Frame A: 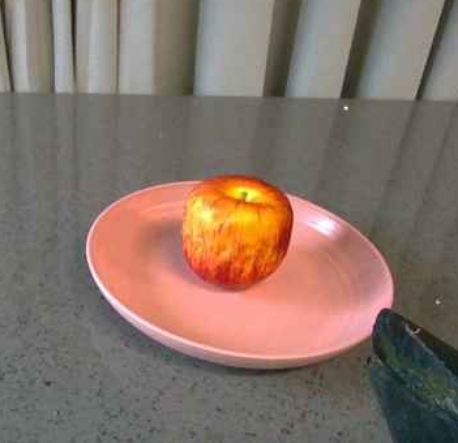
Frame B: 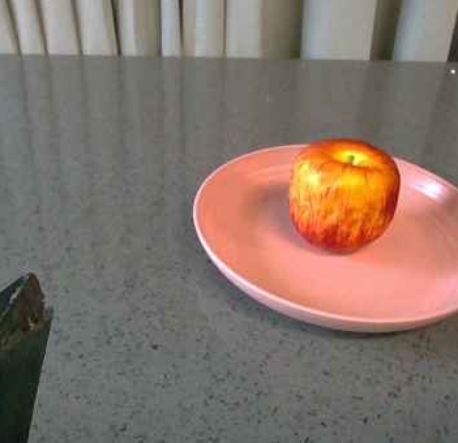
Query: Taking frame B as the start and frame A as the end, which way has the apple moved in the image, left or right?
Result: Left.
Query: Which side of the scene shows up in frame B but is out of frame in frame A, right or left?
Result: Left.
